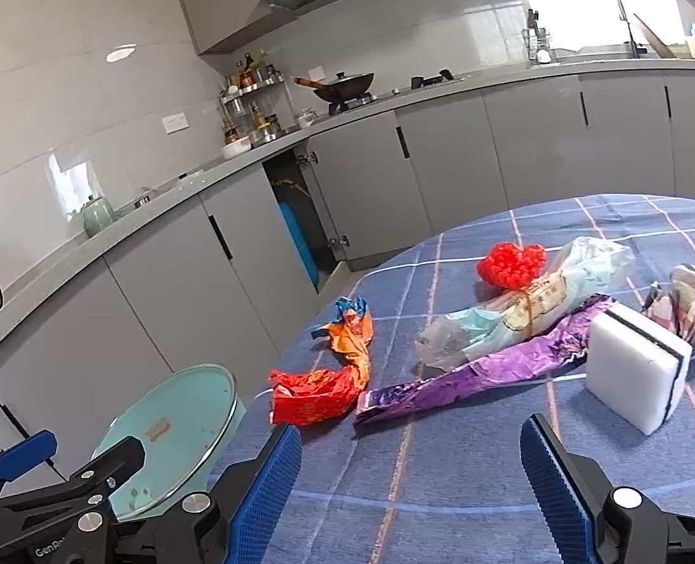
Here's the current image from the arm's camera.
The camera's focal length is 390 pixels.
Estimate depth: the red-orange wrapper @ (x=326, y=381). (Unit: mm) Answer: The depth is 262mm.
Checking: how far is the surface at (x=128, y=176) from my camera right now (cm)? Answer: Depth: 146.4cm.
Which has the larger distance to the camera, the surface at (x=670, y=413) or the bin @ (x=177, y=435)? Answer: It would be the bin @ (x=177, y=435).
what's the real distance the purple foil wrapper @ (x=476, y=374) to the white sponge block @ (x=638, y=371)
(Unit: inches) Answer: My estimate is 3.9in.
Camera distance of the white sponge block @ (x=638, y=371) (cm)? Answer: About 14.7cm.
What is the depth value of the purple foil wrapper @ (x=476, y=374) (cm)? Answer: Approximately 22.5cm.
